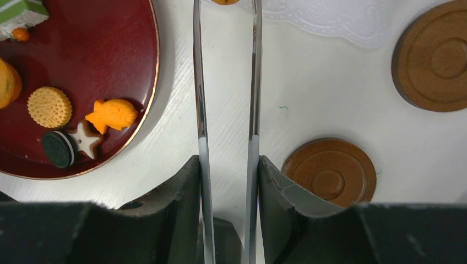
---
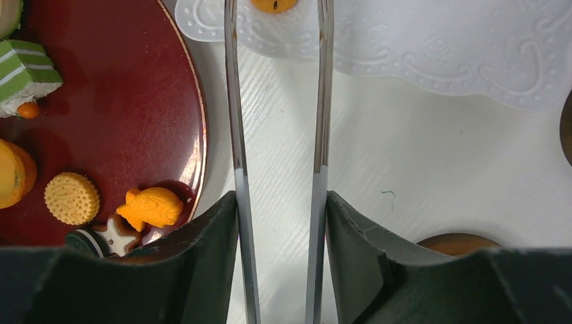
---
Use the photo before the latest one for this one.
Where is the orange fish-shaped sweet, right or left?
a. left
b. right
a
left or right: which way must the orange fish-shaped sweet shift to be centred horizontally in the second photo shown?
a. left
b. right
b
